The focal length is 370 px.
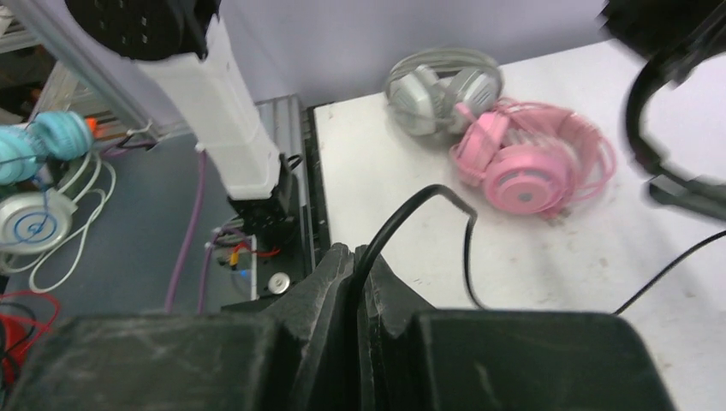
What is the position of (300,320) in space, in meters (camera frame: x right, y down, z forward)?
(-0.012, 0.023, 0.073)

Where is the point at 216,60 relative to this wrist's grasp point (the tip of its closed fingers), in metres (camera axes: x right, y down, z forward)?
(-0.108, -0.129, 0.134)

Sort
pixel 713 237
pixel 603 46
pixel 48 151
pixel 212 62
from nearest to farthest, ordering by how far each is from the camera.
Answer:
pixel 212 62
pixel 713 237
pixel 48 151
pixel 603 46

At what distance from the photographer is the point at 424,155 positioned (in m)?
0.601

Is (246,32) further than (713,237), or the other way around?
(246,32)

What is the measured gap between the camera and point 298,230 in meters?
0.556

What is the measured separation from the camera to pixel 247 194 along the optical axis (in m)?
0.420

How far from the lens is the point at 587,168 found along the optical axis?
0.519 metres

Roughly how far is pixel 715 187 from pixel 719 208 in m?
0.015

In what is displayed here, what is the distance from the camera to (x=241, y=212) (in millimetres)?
444

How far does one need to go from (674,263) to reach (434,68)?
41.6 centimetres

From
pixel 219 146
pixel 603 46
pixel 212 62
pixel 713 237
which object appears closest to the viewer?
pixel 212 62

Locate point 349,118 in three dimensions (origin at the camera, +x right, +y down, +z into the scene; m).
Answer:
(-0.019, -0.155, 0.669)

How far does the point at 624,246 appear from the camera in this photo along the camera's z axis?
0.478 meters

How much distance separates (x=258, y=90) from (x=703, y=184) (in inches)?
25.57

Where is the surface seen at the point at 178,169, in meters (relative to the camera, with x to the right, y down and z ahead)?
(-0.327, -0.063, 0.665)

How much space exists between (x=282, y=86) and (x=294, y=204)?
25.5cm

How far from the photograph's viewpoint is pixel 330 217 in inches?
22.49

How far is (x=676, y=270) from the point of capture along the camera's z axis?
17.82 inches

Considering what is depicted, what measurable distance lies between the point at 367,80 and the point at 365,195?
260mm

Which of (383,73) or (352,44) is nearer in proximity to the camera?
(352,44)

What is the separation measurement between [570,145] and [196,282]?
0.599m

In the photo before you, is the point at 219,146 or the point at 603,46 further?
the point at 603,46

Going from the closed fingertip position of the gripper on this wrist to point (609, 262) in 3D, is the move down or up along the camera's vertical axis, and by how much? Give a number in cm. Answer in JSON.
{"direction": "down", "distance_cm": 5.5}

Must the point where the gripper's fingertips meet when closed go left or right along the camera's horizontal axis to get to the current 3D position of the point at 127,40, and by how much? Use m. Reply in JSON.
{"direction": "left", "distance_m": 0.150}

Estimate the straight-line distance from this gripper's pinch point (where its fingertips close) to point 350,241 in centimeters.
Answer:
39.7

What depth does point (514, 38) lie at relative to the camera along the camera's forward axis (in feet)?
2.217
